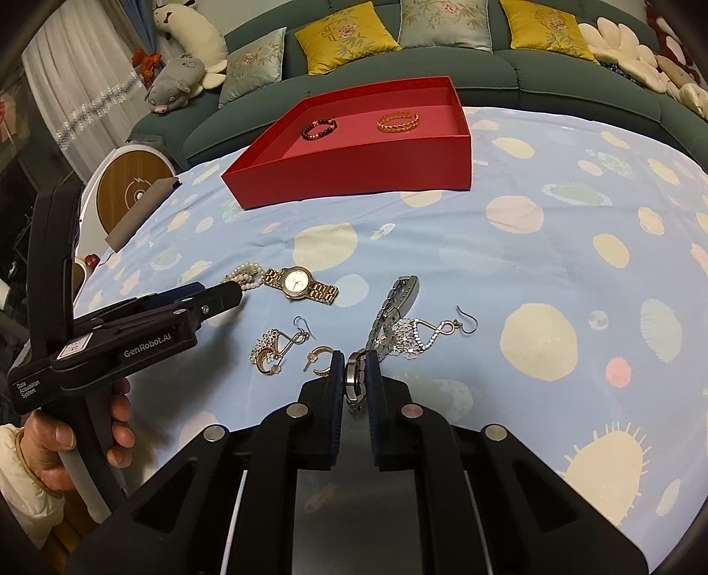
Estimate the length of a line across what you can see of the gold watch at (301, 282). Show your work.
Actual span ~ 2.3 cm
Edges: (292, 298), (309, 270)
Span in the image = sqrt((309 - 292)**2 + (298 - 270)**2) = 33 px
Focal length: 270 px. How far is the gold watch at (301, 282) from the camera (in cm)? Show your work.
Depth = focal length * actual span / span in the image = 270 * 2.3 / 33 = 18.8 cm
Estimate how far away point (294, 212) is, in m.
0.247
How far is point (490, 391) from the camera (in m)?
0.114
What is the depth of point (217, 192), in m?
0.346
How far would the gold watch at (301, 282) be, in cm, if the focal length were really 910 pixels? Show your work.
Depth = focal length * actual span / span in the image = 910 * 2.3 / 33 = 63.4 cm
